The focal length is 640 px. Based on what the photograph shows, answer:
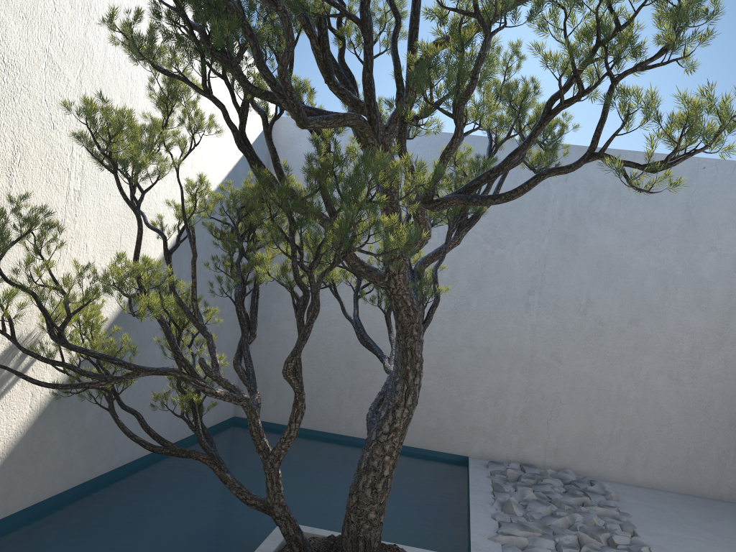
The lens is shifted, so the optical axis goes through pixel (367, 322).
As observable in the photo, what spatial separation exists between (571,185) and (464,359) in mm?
1716

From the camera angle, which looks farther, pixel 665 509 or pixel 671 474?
pixel 671 474

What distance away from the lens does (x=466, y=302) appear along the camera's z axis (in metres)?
5.50

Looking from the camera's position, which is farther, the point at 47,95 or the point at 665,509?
the point at 665,509

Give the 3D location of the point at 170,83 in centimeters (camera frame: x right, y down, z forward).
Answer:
(-84, -101, 270)

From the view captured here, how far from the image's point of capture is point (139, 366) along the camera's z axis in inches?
93.0

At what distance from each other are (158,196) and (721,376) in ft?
14.9

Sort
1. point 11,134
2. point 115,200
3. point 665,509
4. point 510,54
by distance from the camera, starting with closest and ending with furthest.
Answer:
point 11,134 < point 510,54 < point 115,200 < point 665,509

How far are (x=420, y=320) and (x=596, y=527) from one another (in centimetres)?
207

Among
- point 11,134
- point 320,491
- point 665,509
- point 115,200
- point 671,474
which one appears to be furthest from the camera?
point 671,474

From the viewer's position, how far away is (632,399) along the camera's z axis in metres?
5.30

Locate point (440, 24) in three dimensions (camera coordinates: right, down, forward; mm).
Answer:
(195, -801, 1713)

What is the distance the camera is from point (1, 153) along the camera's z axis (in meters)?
2.59

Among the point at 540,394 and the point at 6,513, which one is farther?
the point at 540,394

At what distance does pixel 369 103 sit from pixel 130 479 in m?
2.79

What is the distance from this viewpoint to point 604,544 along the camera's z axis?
3729 mm

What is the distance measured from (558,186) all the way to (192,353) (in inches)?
138

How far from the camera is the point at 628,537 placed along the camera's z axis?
3.81 meters

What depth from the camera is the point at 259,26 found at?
185 centimetres

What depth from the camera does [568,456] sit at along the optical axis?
5.38m

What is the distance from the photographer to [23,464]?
3001mm

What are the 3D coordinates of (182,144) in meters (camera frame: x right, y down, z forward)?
(-0.85, -0.81, 2.91)

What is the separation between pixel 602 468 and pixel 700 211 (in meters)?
2.27
